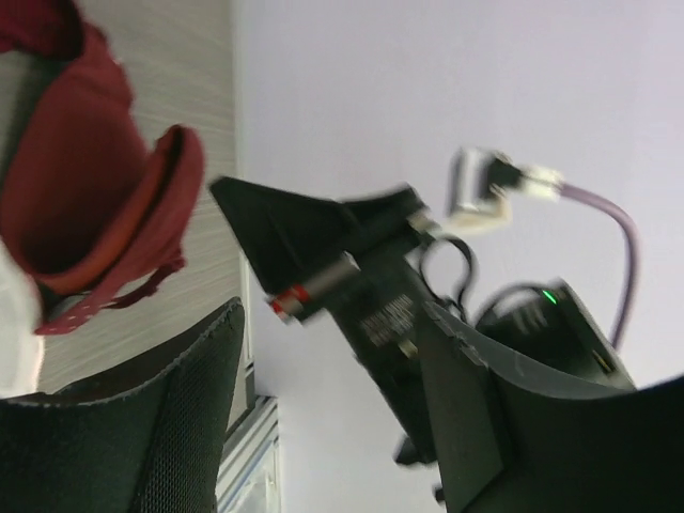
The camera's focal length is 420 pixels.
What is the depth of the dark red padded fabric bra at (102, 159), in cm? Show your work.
True size ~ 19.9 cm
Endpoints: (102, 32), (102, 308)
Apparent size = 308 - 32 = 276 px
Depth = focal length * true size / apparent size = 420 * 19.9 / 276 = 30.3 cm
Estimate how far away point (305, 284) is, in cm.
21.8
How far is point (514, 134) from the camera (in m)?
0.554
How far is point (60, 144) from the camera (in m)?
0.278
